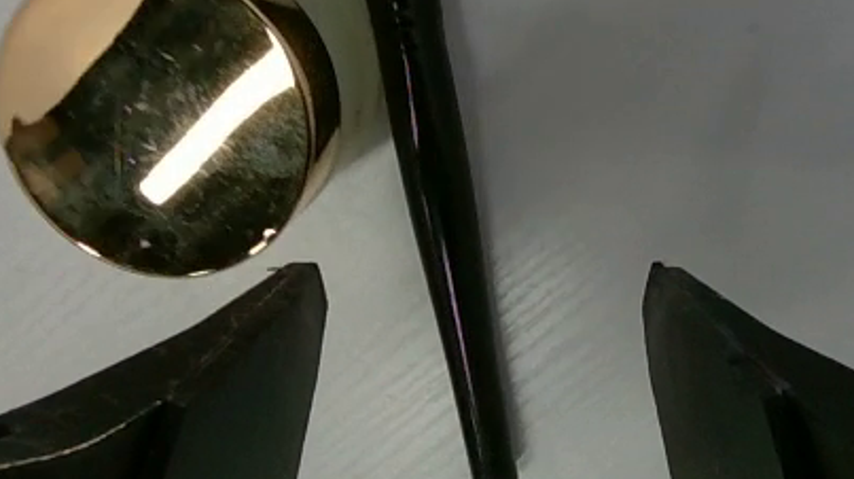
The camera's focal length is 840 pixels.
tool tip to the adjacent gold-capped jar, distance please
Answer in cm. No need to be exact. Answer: Approx. 6 cm.
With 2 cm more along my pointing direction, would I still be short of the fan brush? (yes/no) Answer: Yes.
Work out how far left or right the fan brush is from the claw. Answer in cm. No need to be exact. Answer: 1 cm to the left.
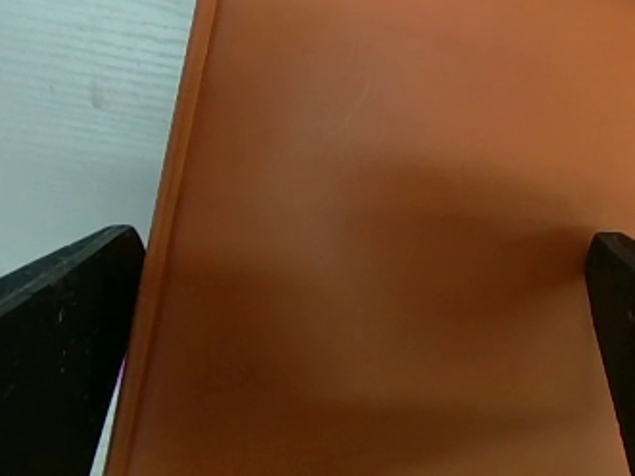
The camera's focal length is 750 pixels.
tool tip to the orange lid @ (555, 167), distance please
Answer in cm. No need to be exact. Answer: Approx. 4 cm.
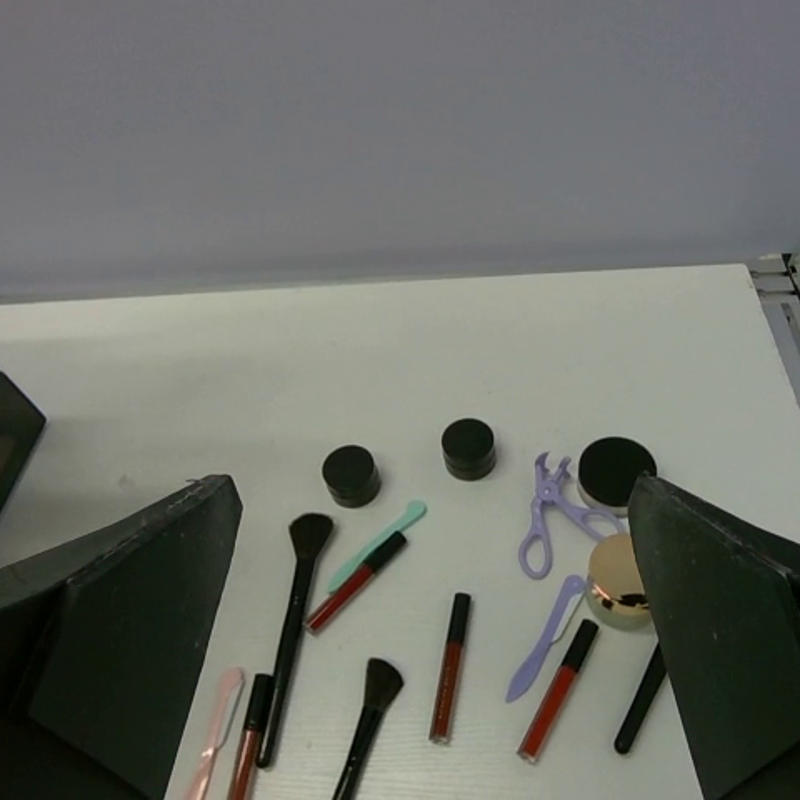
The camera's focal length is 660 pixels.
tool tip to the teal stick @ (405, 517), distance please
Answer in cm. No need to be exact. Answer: Approx. 41 cm.
